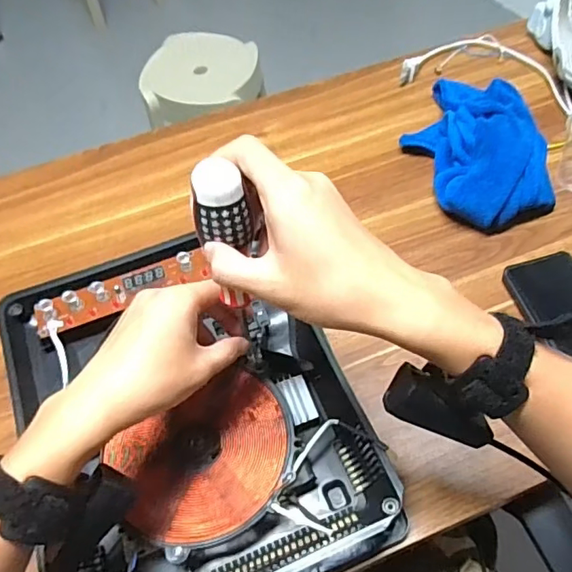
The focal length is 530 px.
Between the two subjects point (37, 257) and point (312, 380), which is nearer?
point (312, 380)

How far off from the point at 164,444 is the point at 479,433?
0.843 ft

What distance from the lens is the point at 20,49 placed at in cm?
230.4

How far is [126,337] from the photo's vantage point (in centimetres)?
36.0

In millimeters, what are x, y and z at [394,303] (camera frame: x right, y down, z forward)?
(59, 10, 283)

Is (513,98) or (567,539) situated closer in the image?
(567,539)

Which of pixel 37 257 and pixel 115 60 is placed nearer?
pixel 37 257

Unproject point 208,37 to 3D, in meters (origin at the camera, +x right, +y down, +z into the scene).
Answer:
(-0.175, -0.574, 1.354)

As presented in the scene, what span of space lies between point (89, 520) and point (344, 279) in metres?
0.232

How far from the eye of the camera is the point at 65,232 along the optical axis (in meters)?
0.663

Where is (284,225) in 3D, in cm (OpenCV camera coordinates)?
(0.0, -3.1, 29.6)

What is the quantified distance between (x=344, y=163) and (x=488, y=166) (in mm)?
180

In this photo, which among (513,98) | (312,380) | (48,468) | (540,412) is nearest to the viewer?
(540,412)

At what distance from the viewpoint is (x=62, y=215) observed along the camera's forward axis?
0.681m

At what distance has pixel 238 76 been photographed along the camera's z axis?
1298 mm

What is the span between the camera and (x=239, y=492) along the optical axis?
0.411 meters

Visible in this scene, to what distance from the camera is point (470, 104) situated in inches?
25.07

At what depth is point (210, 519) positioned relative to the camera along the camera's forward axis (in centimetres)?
40.5

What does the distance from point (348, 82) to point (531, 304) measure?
0.425 m

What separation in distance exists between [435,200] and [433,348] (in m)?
0.381

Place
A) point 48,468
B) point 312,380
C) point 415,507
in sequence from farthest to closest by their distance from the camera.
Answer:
point 312,380, point 415,507, point 48,468

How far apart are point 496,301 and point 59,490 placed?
43.4cm

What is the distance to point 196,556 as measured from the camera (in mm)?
422
